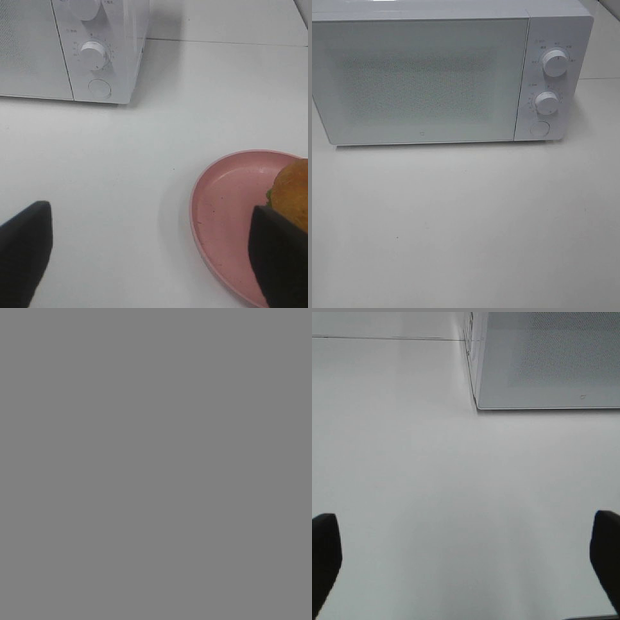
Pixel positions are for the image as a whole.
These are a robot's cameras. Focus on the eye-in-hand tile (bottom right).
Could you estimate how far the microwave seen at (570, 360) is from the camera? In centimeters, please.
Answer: 47.1
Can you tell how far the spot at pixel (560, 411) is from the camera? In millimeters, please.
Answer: 551
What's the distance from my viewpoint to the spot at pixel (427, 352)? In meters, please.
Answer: 0.647
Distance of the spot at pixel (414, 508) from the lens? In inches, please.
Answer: 16.1
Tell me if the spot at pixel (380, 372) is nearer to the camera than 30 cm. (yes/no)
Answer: No
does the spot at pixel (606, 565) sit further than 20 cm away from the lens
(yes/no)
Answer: No
